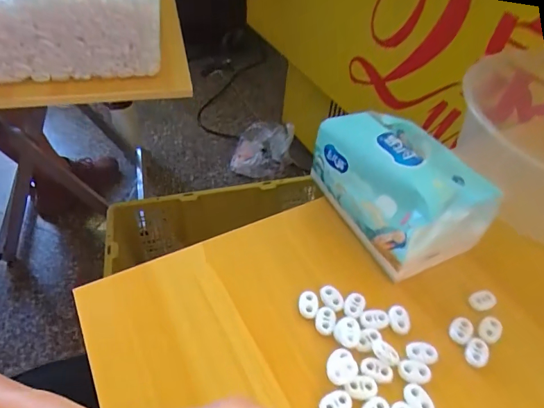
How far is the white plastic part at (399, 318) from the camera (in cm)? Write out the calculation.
Endpoints: (399, 305), (399, 334)
Real span ≈ 2.3 cm
Span in pixels = 334 - 305 = 29 px
Focal length ≈ 400 px
Depth = focal length * real span / span in pixels = 400 * 2.3 / 29 = 31.7 cm
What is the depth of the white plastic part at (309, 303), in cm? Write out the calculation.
Endpoints: (308, 290), (308, 319)
Real span ≈ 2.3 cm
Span in pixels = 319 - 290 = 29 px
Depth = focal length * real span / span in pixels = 400 * 2.3 / 29 = 31.7 cm
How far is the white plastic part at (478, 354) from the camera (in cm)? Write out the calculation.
Endpoints: (477, 337), (477, 368)
Real span ≈ 2.3 cm
Span in pixels = 368 - 337 = 31 px
Depth = focal length * real span / span in pixels = 400 * 2.3 / 31 = 29.7 cm
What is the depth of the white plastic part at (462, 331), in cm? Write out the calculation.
Endpoints: (461, 317), (461, 345)
Real span ≈ 2.2 cm
Span in pixels = 345 - 317 = 28 px
Depth = focal length * real span / span in pixels = 400 * 2.2 / 28 = 31.4 cm
